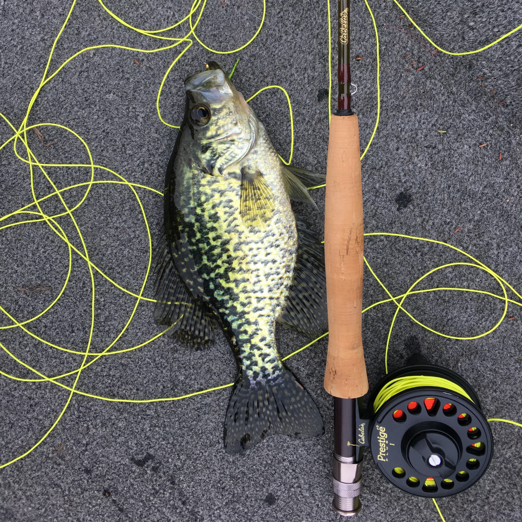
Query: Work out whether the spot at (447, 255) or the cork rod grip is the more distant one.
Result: the spot at (447, 255)
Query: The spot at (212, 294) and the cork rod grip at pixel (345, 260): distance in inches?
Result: 3.5 inches
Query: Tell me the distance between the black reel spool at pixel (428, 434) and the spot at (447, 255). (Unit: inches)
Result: 4.8 inches
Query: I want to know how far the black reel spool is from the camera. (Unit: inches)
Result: 11.8 inches
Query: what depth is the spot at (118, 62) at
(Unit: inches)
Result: 13.8 inches
